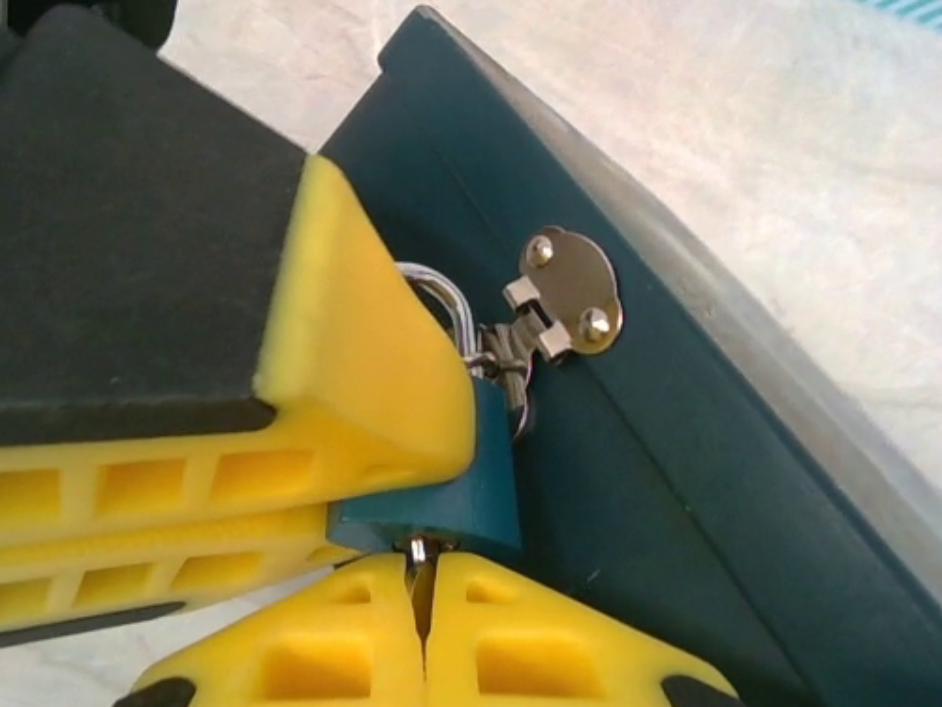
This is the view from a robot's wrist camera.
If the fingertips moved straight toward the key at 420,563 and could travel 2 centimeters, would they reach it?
yes

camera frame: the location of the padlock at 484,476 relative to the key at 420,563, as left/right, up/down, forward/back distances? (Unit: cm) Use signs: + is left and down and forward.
[-0.8, -0.9, 0.5]

